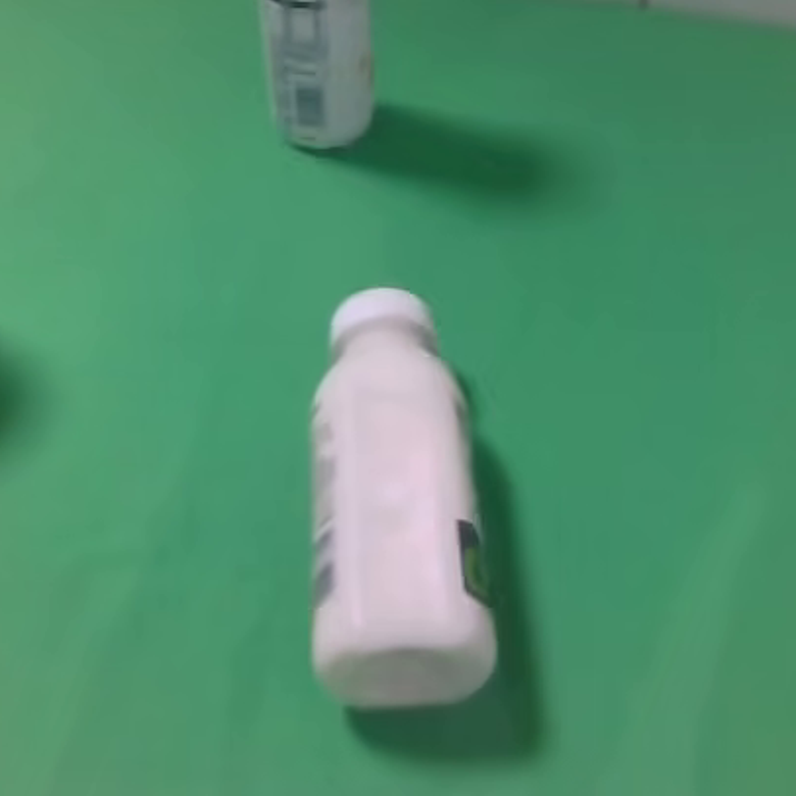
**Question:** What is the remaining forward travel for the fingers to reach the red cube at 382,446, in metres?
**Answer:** This photo doesn't show any red cube.

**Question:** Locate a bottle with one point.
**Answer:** 395,506

